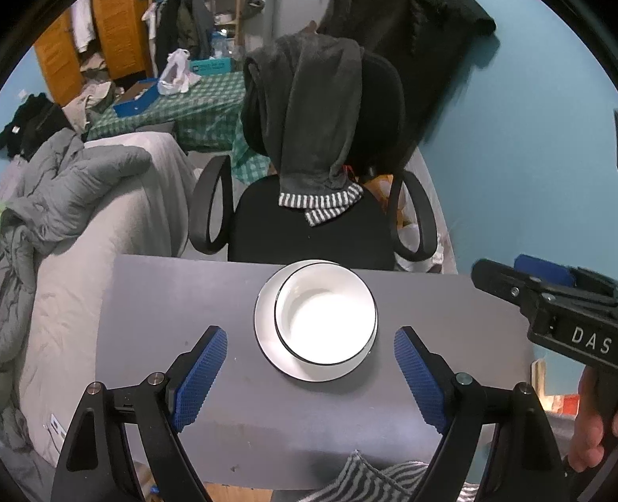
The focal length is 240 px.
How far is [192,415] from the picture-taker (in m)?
0.07

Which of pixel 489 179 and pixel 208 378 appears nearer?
pixel 208 378

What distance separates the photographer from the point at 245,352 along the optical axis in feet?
1.07

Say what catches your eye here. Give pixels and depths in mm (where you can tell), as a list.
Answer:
- grey duvet (73, 201)
- striped cloth (370, 482)
- blue wall (528, 173)
- white plate (267, 335): 305 mm
- dark grey garment (314, 113): 567 mm
- grey table (172, 312): 334 mm

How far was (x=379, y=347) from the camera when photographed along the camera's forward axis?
1.161 ft

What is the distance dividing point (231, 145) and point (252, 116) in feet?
2.92

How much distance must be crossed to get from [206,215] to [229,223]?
0.17m

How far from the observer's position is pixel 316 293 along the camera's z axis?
26.8 cm

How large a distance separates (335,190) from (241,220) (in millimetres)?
290

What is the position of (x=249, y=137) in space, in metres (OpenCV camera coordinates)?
(-0.162, -0.311, 0.598)

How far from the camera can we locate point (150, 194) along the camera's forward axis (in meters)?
0.77

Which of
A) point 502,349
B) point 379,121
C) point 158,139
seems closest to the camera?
point 502,349

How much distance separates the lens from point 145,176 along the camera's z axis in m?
0.74

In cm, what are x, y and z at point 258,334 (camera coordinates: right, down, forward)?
(-6.6, 10.8, 29.7)

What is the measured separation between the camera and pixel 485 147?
56.7cm

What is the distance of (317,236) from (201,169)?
0.99 meters

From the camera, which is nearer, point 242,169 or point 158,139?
point 158,139

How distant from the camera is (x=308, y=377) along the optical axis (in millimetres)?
283
